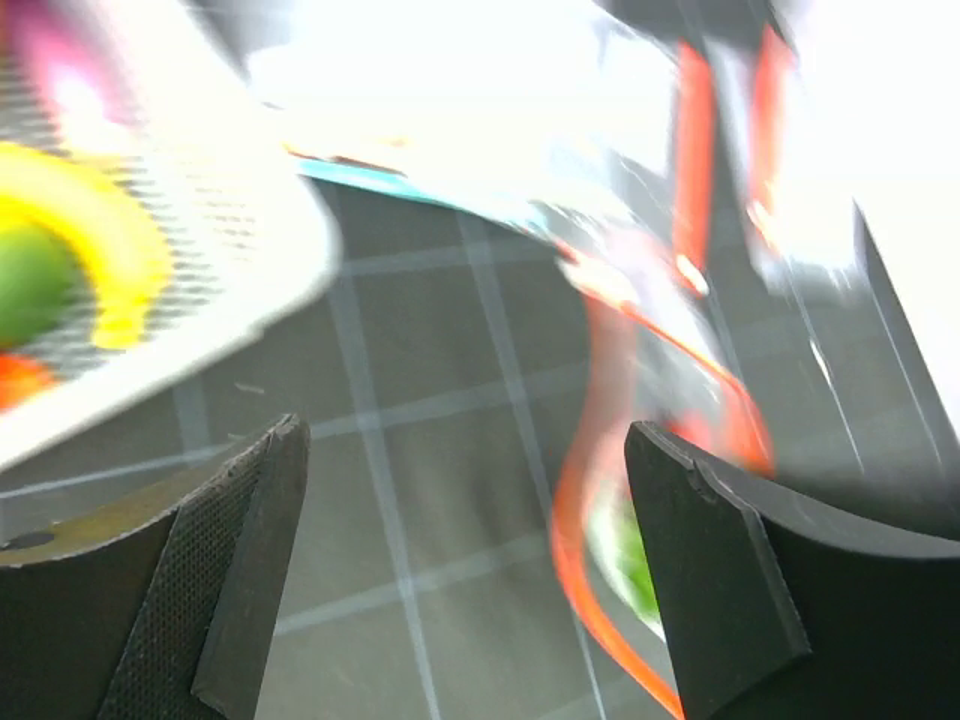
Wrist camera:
Query: Say the yellow banana at pixel column 122, row 251 is blown rightward. Does it drift toward the middle or the edge of the image?
Result: The middle.
Query: Hand placement for shoving the yellow banana at pixel column 122, row 251 away from the gripper: right or left side of it, from the camera's view?
Result: Right.
